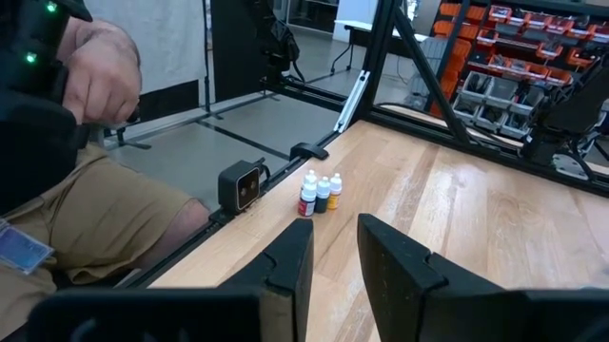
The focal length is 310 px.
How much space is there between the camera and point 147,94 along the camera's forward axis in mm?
2096

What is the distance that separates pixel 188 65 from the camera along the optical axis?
2.312m

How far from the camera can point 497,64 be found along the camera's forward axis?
1917 millimetres

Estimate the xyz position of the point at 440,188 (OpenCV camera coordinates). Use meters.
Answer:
(0.214, 0.027, 0.493)

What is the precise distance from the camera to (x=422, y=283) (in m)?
0.061

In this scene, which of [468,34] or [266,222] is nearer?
[266,222]

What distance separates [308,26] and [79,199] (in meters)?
5.290

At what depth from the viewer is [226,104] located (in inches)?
112.45

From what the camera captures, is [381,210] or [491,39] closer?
[381,210]

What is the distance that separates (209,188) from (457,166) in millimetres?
1423

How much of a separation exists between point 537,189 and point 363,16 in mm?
4593

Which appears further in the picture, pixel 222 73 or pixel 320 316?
pixel 222 73

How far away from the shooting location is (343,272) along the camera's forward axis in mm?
316

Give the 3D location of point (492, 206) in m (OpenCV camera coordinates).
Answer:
(0.284, 0.053, 0.468)

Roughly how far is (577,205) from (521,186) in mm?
82

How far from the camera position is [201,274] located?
0.289 m

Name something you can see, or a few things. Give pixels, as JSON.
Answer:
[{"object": "seated person", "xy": [95, 190]}]

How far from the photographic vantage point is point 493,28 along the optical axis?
1894mm
